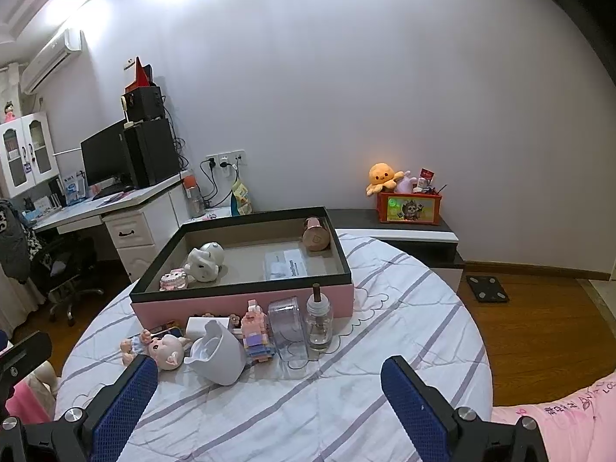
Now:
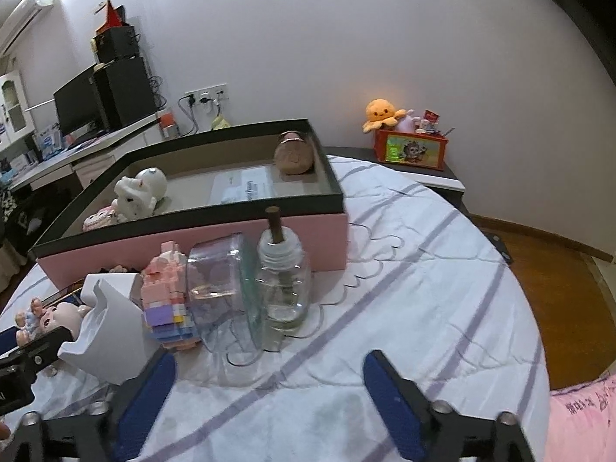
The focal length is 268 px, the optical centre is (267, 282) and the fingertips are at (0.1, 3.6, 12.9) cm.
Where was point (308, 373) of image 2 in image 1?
[335, 370]
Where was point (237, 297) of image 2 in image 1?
[299, 331]
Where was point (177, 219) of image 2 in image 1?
[254, 287]
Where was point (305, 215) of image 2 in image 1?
[330, 285]
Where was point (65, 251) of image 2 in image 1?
[159, 300]
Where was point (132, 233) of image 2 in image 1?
[219, 293]
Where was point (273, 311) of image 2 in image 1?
[313, 339]
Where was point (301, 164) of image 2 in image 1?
[321, 244]
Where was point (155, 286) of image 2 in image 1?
[252, 324]
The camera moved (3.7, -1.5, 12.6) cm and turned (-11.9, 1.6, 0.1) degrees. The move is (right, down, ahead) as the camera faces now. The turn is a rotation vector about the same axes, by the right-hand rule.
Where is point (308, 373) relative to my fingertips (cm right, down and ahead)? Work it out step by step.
Match in image 1: (335, 370)
Lens distortion: too large to triangulate
Depth by eye ≈ 13.6 cm
Right of the camera ≈ 2.2 cm
Down from the camera ≈ 4.9 cm
Offset = (right, down, depth) − fingertips = (2.2, 4.9, 13.6) − (0.1, 3.6, 12.9) = (2.1, 1.3, 0.7) cm
Would the fingertips close on that exact spot? maybe
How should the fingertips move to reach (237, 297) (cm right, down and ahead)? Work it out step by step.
Match in image 1: (299, 331)
Lens distortion: small
Without the rotation = (299, 331) rotated by (11.9, -1.6, -0.1) degrees = (291, 275)
Disparity in x = 291 − 237 = 54 px
Pixels from centre = 291 − 267 = 24 px
Depth = (focal length × move right − pixels from centre × move ahead) / disparity = (268 × 3.7 − 24 × 12.6) / 54 = (991.6 − 302.4) / 54 = 689.2 / 54 = 12.8 cm
Right of the camera = (x − centre x) × depth / focal length = (237 − 267) × 12.8 / 268 = -1.4 cm
Down from the camera = (y − centre y) × depth / focal length = (297 − 282) × 12.8 / 268 = 0.7 cm
Offset = (right, down, depth) − fingertips = (-1.4, 0.7, 12.8) − (0.1, 3.6, 12.9) = (-1.5, -2.9, -0.1) cm
Would the fingertips close on that exact spot? no
